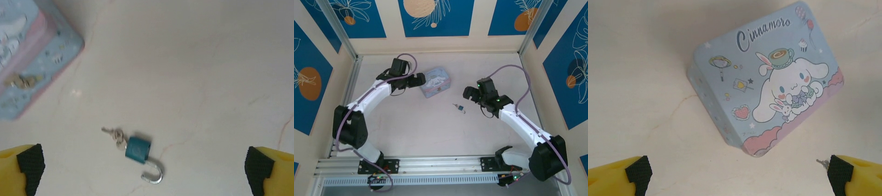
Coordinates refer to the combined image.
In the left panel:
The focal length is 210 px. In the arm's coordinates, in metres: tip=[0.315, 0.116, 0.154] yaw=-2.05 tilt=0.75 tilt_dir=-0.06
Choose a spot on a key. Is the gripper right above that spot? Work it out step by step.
Key: at (111, 133)
Spot straight below the gripper: (191, 138)
Error right in the picture: about -0.098 m
Error up in the picture: about 0.004 m
Picture right, in the arm's axes = (cos(yaw), sin(yaw)) = (cos(-2.05), sin(-2.05)) = (-0.461, -0.887)
Picture up, in the arm's axes = (-sin(yaw), cos(yaw)) = (0.887, -0.461)
Move = error right * picture right + error up * picture up = -0.098 * (-0.461, -0.887) + 0.004 * (0.887, -0.461) = (0.049, 0.085) m
Goal = tip + move = (0.315, 0.116) + (0.049, 0.085) = (0.364, 0.201) m
Length of the move = sqrt(0.049^2 + 0.085^2) = 0.098 m
Lined up (within 0.02 m)? 0.098 >= 0.02, so no
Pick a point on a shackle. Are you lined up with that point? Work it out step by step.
Shackle: at (153, 174)
Spot straight below the gripper: (191, 138)
Error right in the picture: about -0.044 m
Error up in the picture: about -0.040 m
Picture right, in the arm's axes = (cos(yaw), sin(yaw)) = (cos(-2.05), sin(-2.05)) = (-0.461, -0.887)
Picture up, in the arm's axes = (-sin(yaw), cos(yaw)) = (0.887, -0.461)
Move = error right * picture right + error up * picture up = -0.044 * (-0.461, -0.887) + (-0.040) * (0.887, -0.461) = (-0.015, 0.057) m
Goal = tip + move = (0.315, 0.116) + (-0.015, 0.057) = (0.300, 0.173) m
Length of the move = sqrt((-0.015)^2 + 0.057^2) = 0.059 m
Lined up (within 0.02 m)? 0.059 >= 0.02, so no
